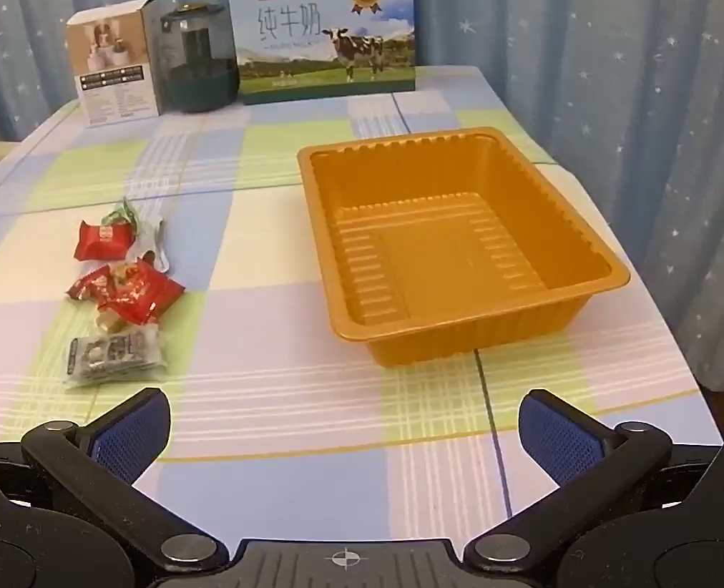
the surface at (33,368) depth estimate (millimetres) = 395
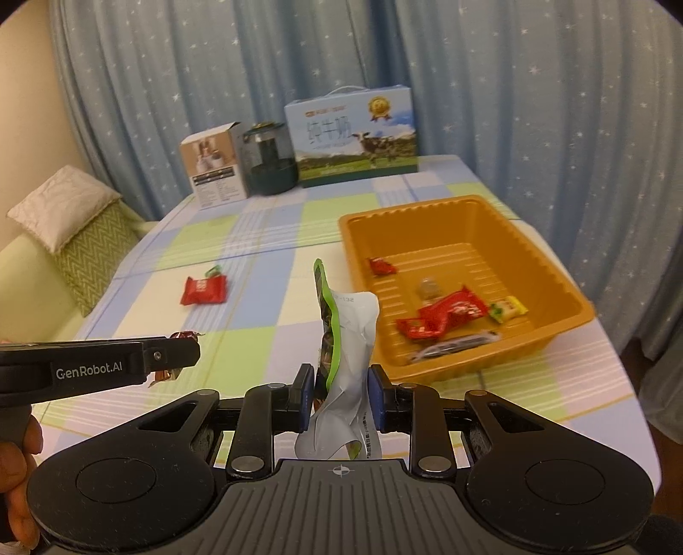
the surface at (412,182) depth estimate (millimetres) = 648
